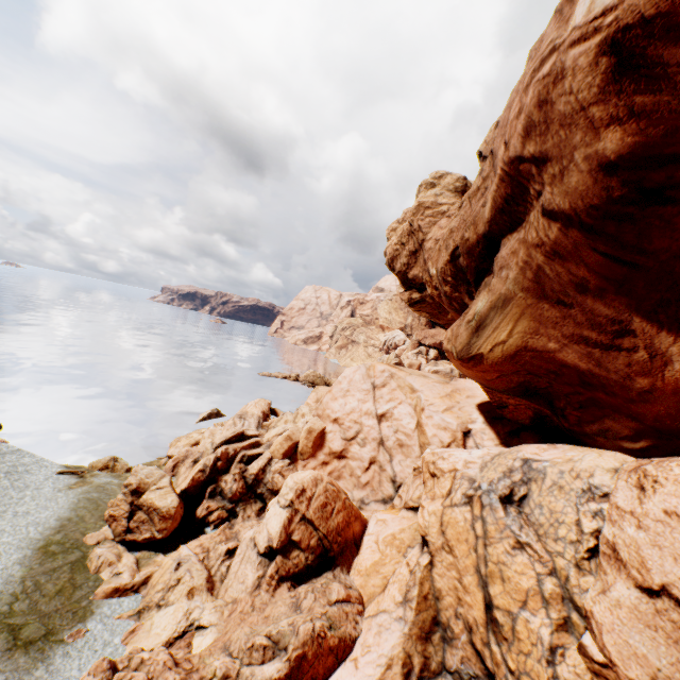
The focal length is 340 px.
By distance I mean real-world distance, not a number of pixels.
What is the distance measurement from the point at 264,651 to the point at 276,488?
839 centimetres

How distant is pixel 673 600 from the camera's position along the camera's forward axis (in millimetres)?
6668

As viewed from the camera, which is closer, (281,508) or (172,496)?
(281,508)

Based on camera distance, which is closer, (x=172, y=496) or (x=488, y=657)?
(x=488, y=657)

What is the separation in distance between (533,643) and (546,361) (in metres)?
7.03

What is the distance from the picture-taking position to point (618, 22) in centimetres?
636

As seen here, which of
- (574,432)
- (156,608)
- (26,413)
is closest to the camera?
(574,432)

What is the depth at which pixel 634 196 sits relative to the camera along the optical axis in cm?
693

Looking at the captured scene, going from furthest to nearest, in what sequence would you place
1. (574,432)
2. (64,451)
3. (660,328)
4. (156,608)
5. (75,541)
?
(64,451) > (75,541) > (156,608) > (574,432) > (660,328)

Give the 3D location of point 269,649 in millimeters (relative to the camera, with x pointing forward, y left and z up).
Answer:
(10383, 2158, -9458)

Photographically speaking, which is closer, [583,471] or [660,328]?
[660,328]

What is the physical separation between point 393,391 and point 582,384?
33.1 ft

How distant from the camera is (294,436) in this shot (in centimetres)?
1989

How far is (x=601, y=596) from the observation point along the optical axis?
7594 mm

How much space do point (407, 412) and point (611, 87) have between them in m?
14.2

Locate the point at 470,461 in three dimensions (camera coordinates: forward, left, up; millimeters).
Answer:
(12039, -4609, -4308)

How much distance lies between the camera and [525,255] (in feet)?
31.4

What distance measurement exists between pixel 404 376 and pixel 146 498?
14003mm

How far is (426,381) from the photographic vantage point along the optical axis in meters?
17.9

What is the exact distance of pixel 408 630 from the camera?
10.8m

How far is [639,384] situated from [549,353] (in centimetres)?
204

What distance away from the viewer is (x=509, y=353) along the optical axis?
34.9 ft

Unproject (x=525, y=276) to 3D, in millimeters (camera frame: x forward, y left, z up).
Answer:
(9758, -5321, 1814)
